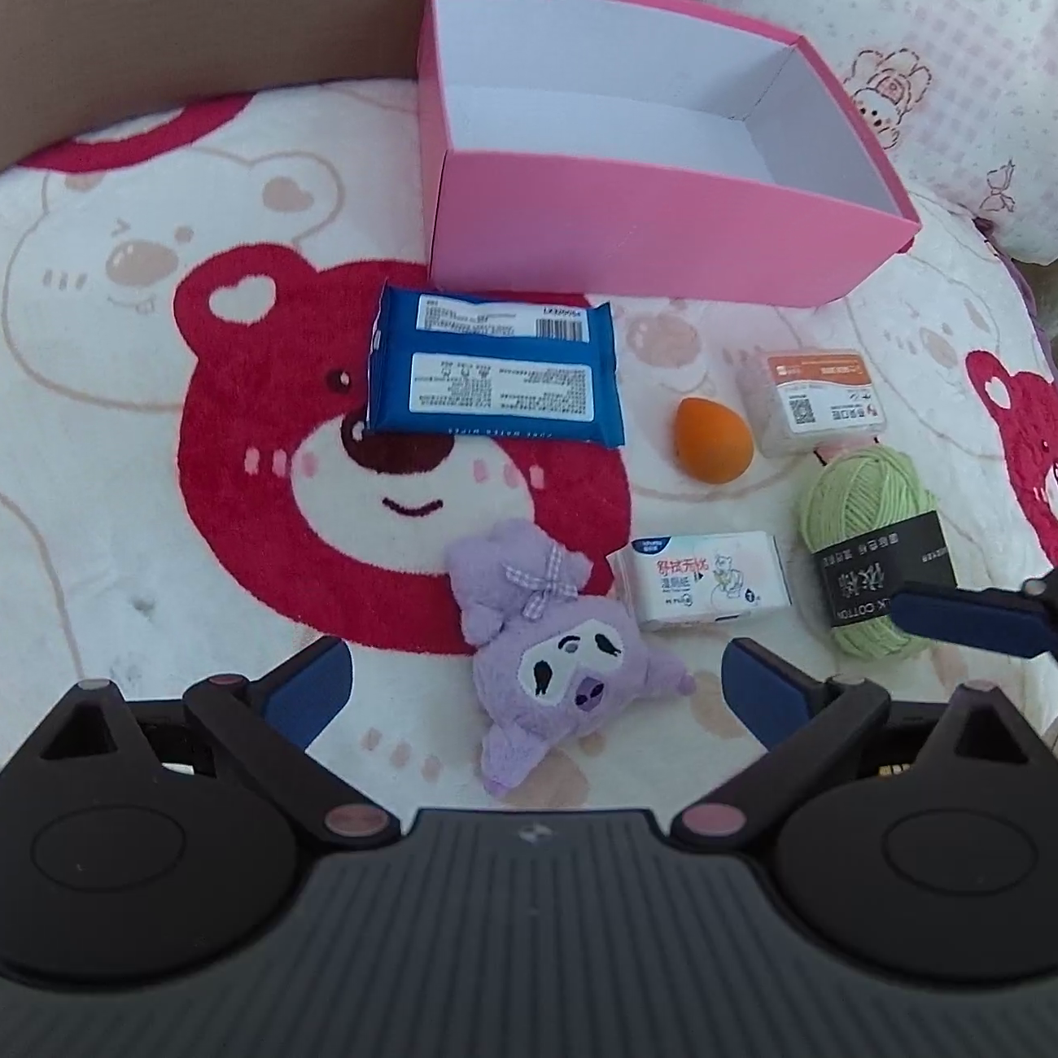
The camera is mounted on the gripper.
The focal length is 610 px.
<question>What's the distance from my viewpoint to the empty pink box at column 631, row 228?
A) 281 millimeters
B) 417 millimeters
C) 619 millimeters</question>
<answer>A) 281 millimeters</answer>
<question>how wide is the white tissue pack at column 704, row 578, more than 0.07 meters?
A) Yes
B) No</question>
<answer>B) No</answer>
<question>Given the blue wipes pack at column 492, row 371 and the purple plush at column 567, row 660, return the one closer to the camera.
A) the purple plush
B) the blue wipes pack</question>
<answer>A) the purple plush</answer>
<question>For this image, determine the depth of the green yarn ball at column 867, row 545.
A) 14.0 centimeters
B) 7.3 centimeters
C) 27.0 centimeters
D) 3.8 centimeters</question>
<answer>C) 27.0 centimeters</answer>
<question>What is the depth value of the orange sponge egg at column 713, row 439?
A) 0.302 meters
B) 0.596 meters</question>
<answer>A) 0.302 meters</answer>
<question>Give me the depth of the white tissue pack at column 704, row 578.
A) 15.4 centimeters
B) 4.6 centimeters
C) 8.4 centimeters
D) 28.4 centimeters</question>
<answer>D) 28.4 centimeters</answer>
